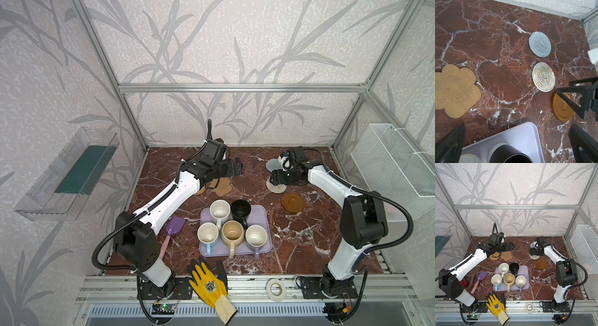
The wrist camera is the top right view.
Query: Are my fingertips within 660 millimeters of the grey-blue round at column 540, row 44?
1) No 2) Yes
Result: 2
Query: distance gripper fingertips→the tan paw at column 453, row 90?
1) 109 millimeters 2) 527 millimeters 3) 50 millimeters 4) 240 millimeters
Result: 4
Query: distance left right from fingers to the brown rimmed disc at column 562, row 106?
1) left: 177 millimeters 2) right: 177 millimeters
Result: 2
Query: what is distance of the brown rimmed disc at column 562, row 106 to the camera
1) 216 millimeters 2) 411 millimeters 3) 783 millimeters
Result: 2
